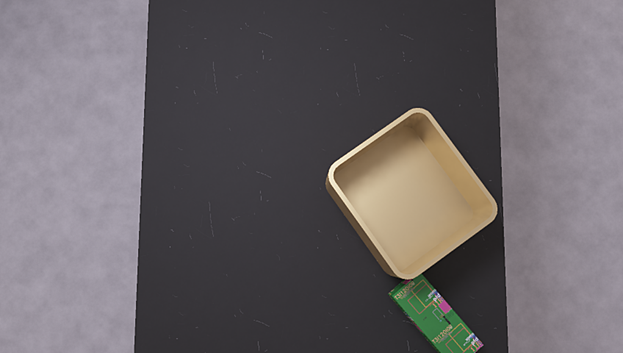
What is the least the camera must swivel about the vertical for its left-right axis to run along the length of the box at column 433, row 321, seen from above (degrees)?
49
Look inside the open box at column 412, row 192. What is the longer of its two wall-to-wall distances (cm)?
18.1
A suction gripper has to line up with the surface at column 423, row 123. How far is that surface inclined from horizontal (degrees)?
90
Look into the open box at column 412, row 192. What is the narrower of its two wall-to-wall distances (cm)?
16.2
